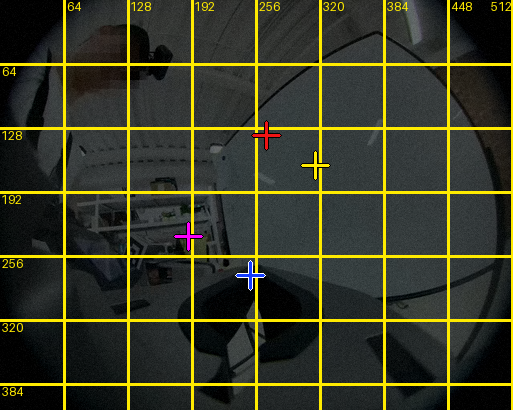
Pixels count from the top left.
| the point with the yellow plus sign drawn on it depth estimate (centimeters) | 36.9 |
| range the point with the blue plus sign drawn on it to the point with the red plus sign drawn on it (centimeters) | 57.3 |
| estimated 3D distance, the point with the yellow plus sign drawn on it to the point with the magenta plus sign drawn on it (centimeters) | 167.4 |
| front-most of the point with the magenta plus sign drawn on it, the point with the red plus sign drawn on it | point with the red plus sign drawn on it |
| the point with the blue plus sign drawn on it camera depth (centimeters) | 9.8 |
